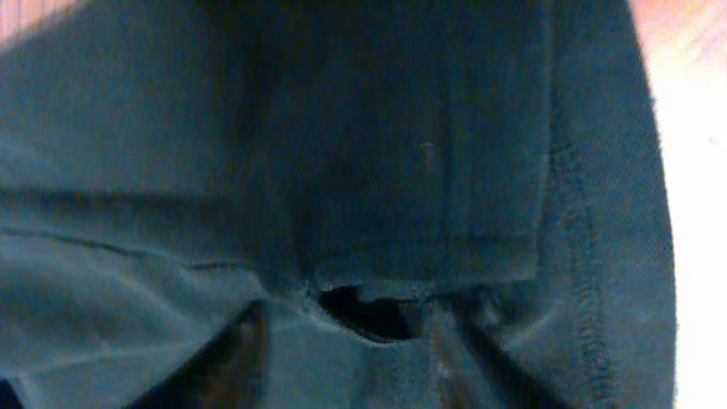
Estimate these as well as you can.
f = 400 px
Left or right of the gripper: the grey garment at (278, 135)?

left

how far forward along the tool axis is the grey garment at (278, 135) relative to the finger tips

1.0 inches

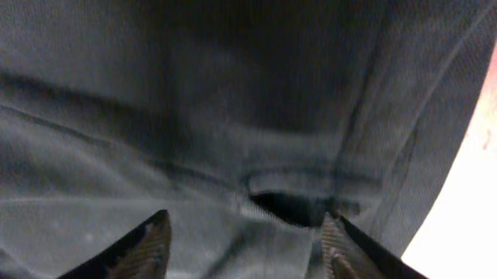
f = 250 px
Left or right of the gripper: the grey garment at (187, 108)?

left

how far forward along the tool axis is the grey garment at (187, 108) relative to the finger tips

1.0 inches

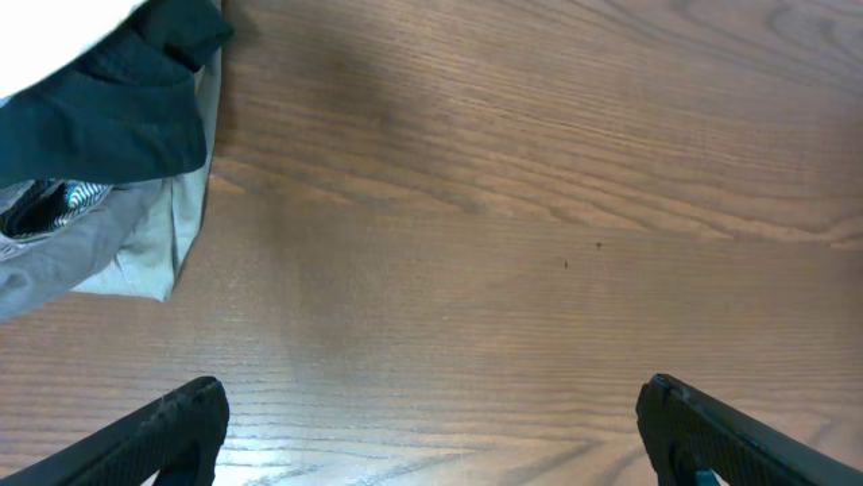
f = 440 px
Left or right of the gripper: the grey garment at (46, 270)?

left

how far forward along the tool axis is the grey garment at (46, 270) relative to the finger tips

4.4 inches

